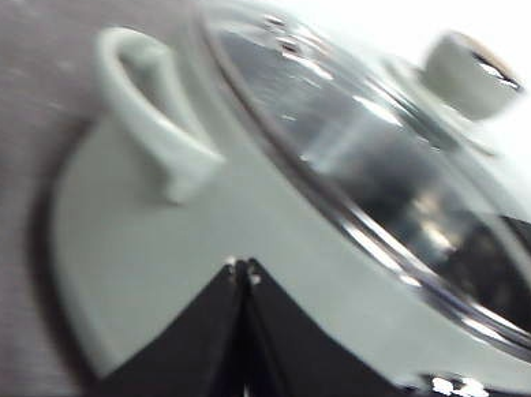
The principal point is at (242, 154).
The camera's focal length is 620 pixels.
**hey, could you tell me where the round knob is compared to the gripper's fingertips? i'd like x, y, z in cm, with the camera's axes being x right, y down, z forward.**
[9.5, -6.2, 13.1]

